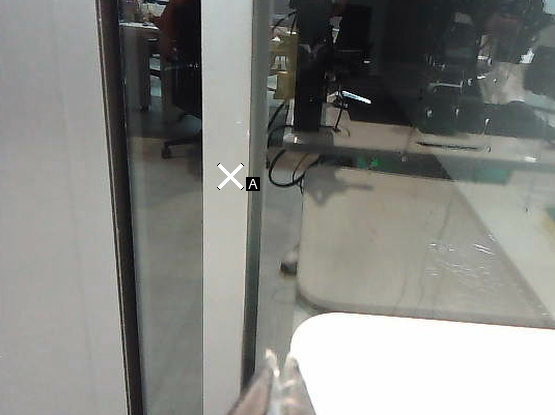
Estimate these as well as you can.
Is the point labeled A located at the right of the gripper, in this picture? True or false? false
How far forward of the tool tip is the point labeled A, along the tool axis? 0.263 m
